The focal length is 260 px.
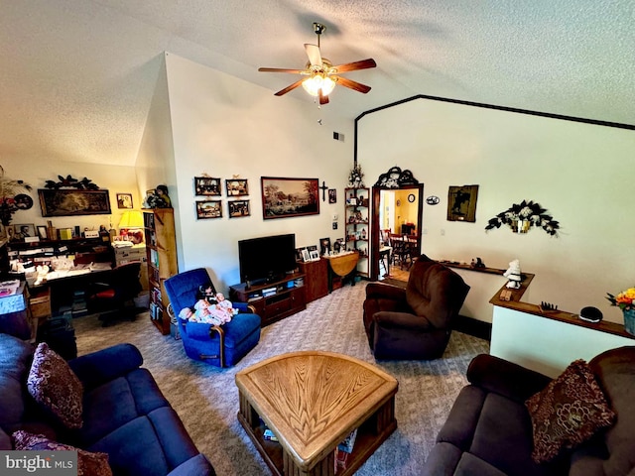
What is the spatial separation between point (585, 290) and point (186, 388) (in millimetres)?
4776

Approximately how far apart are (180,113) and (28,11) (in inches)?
52.7

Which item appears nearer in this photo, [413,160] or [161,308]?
[161,308]

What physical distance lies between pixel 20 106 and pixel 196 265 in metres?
2.90

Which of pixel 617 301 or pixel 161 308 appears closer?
pixel 617 301

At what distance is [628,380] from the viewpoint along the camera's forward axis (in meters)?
1.22

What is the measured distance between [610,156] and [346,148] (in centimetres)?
385

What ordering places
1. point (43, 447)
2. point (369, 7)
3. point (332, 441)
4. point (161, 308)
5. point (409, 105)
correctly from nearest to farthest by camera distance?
1. point (43, 447)
2. point (332, 441)
3. point (369, 7)
4. point (161, 308)
5. point (409, 105)

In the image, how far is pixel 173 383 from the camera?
258 centimetres

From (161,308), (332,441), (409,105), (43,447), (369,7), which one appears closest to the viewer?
(43,447)

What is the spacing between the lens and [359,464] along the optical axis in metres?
1.69

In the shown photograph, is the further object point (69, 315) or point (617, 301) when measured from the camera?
point (69, 315)

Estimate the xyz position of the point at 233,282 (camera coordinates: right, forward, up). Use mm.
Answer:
(-1263, 3908, -665)

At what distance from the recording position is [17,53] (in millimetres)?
2600

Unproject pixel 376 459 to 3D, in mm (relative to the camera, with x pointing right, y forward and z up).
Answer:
(405, 1778, -1520)

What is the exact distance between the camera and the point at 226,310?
9.74 ft

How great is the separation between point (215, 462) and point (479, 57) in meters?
3.75

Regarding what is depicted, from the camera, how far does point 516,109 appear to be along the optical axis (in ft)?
11.4

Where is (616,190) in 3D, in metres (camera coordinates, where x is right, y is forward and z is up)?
(3.45, 2.99, 0.54)

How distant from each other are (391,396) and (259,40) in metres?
3.61

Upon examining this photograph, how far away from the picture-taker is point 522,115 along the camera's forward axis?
11.4 feet

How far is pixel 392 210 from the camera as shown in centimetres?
904

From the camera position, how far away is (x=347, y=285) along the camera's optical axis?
215 inches
